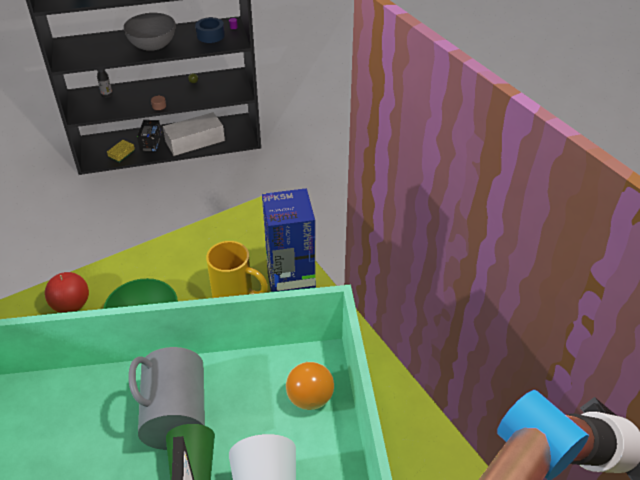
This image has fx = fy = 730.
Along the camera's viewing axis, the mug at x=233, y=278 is 1.189 m out.
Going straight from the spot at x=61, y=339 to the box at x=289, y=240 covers 0.374 m.
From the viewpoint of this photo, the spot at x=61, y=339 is 1.103 m away.
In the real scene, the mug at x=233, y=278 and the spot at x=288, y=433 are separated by 0.267 m, point to point.
